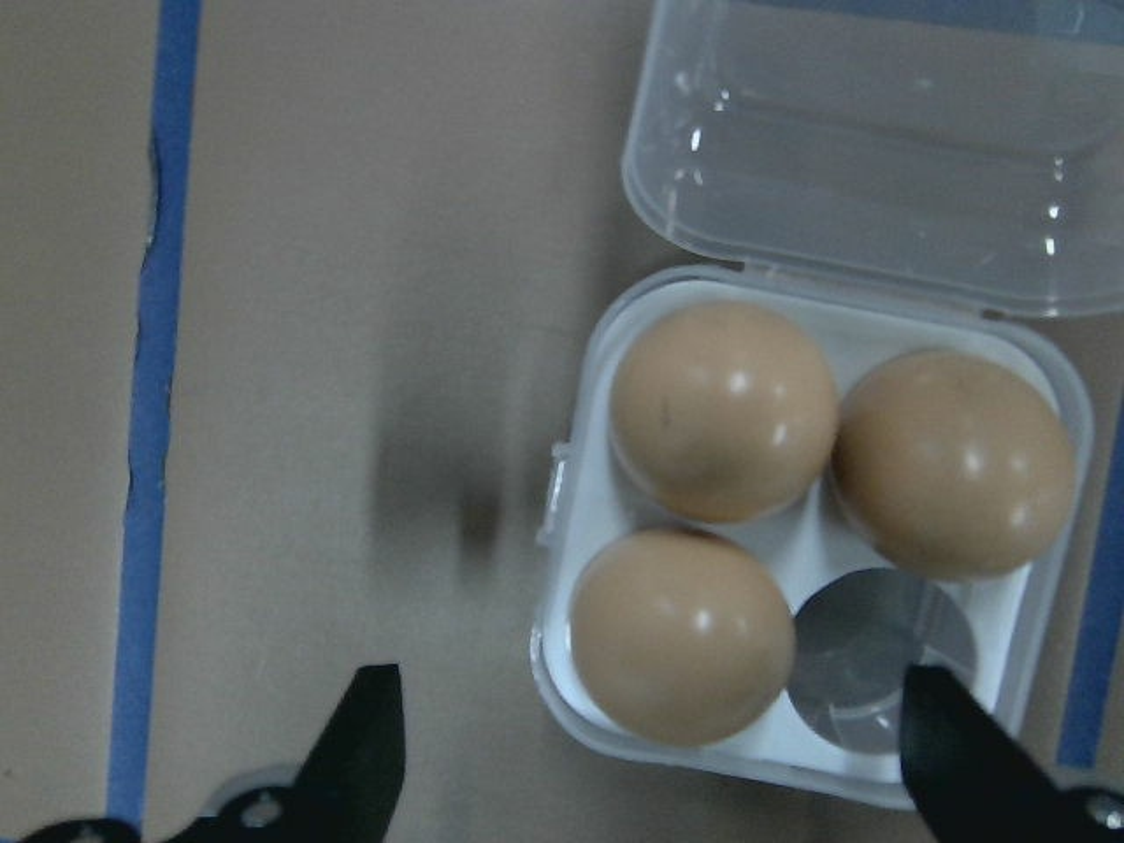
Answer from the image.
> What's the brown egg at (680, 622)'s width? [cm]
about 4.2 centimeters
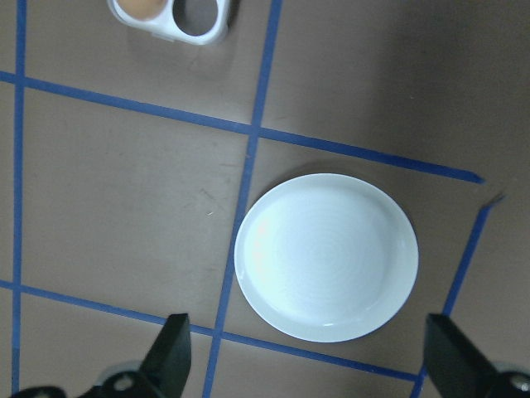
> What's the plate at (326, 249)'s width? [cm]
about 18.8 centimeters
